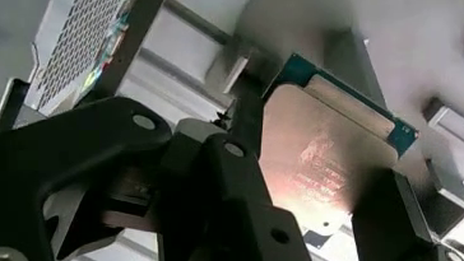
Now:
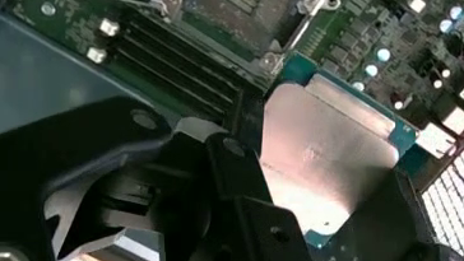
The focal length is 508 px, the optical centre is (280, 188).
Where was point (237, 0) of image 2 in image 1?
out of view
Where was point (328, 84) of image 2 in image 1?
moved
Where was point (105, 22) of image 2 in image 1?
out of view
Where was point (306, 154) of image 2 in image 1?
moved
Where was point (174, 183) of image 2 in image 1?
on the gripper
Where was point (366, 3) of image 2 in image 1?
out of view
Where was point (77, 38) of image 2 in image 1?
out of view
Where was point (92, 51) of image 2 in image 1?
out of view
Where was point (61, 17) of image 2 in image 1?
out of view
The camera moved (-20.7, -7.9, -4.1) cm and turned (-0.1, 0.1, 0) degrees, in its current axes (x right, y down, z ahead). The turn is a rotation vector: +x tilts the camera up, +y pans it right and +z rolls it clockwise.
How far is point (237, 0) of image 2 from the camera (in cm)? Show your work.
Match in image 1: out of view, so can't triangulate
Depth by eye ≈ 30.9 cm
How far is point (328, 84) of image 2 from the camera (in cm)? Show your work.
Match in image 1: it moved, so can't triangulate
Depth by eye ≈ 13.8 cm
